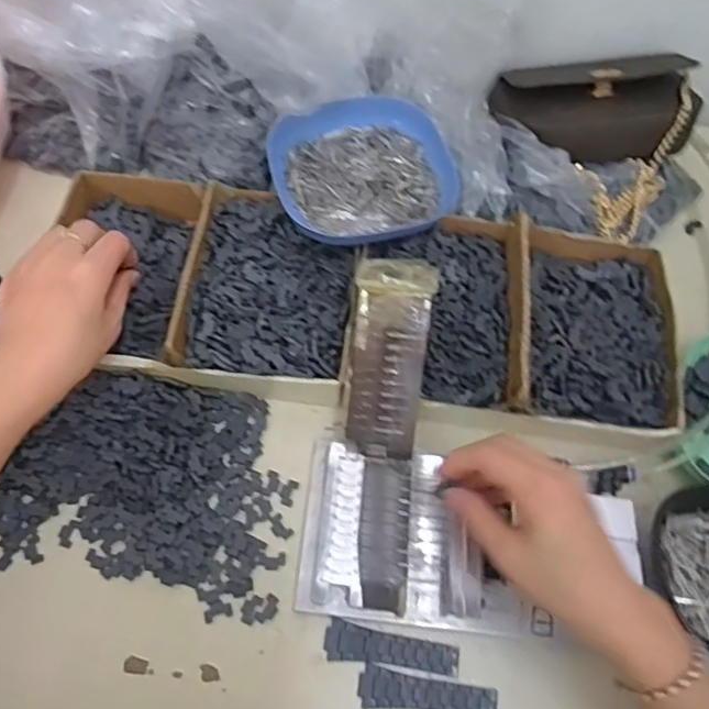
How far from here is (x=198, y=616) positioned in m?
0.395

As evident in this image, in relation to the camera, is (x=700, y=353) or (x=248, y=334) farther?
(x=700, y=353)

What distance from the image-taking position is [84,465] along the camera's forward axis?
423mm

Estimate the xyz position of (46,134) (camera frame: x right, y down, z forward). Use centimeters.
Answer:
(-27.7, -19.8, 54.4)

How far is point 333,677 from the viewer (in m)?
0.385

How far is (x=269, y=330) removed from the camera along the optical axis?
17.82 inches

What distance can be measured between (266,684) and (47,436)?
8.88 inches

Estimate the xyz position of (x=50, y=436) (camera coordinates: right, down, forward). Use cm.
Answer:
(-21.7, 5.9, 43.0)

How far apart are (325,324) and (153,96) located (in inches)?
9.98

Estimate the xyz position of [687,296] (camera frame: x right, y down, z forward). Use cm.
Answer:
(30.8, -5.4, 57.2)

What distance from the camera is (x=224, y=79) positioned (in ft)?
1.724

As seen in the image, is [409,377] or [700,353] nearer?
[409,377]

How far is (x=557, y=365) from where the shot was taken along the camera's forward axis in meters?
0.455

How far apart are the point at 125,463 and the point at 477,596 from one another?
25.0 cm

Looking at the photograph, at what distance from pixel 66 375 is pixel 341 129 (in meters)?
0.305

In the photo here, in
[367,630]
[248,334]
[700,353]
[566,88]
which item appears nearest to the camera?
[367,630]

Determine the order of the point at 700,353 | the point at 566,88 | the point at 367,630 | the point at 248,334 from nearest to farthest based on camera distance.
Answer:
the point at 367,630, the point at 248,334, the point at 700,353, the point at 566,88

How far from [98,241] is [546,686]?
1.298ft

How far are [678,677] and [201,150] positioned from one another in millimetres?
484

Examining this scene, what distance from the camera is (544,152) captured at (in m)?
0.517

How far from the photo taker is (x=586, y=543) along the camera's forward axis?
317mm

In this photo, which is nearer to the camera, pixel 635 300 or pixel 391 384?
pixel 391 384

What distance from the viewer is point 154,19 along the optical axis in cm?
44.1
